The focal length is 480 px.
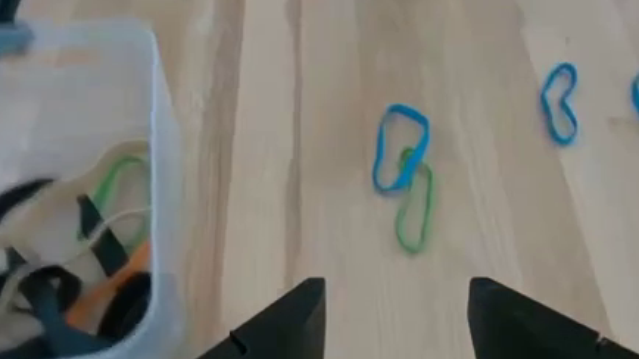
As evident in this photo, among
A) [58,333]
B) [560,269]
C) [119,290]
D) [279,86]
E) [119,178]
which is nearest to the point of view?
[58,333]

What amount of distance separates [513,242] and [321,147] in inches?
5.69

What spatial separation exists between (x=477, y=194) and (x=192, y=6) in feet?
0.92

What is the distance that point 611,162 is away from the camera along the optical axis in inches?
13.11

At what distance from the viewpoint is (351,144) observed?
13.39 inches

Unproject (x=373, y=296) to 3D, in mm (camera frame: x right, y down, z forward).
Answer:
(33, 71, 282)

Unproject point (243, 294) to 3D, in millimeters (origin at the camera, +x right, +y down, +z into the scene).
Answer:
(-45, 69, 283)

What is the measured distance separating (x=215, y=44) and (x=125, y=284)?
20.6 cm

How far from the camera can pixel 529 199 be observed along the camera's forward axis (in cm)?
31.7

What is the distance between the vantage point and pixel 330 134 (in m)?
0.34

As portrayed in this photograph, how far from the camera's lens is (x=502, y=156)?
0.34m

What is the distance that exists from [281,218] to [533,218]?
0.17m

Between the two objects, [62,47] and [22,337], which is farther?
[62,47]

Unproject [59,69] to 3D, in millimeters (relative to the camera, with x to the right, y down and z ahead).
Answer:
(-195, -82, 376)

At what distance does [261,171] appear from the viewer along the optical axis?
0.33 m

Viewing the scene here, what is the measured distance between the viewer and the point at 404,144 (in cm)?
34.0

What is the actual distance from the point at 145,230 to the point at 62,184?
6.2 cm

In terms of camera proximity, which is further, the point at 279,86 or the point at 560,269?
the point at 279,86

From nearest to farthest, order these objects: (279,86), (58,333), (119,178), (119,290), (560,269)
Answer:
1. (58,333)
2. (119,290)
3. (560,269)
4. (119,178)
5. (279,86)

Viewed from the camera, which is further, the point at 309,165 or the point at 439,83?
the point at 439,83

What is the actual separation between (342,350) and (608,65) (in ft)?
1.05

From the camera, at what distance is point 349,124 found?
34.9 cm

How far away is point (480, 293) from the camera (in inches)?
3.77
